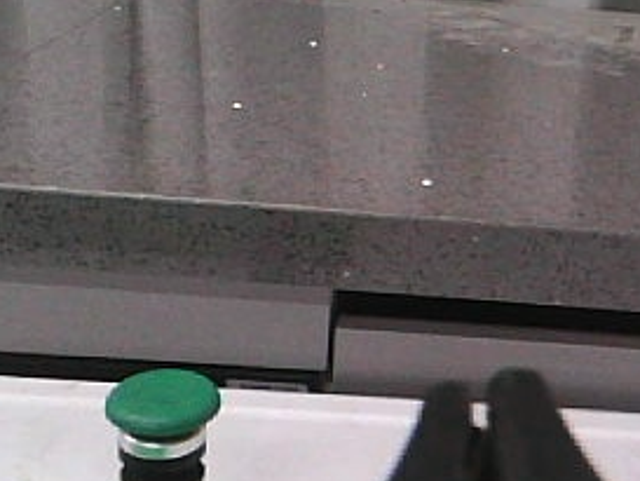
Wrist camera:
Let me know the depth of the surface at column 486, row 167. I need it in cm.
In this image, the depth of the surface at column 486, row 167 is roughly 60.6 cm.
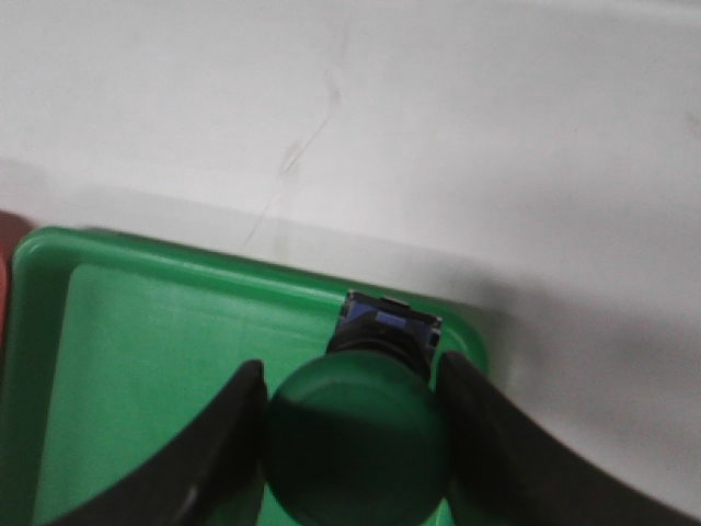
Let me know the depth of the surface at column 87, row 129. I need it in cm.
In this image, the depth of the surface at column 87, row 129 is roughly 30.2 cm.
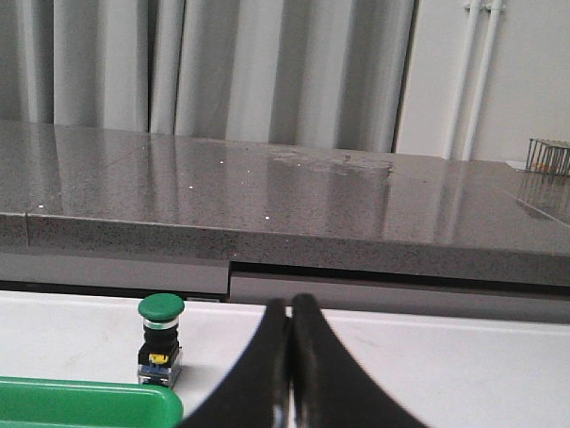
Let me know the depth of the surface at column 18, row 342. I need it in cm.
In this image, the depth of the surface at column 18, row 342 is roughly 46.2 cm.
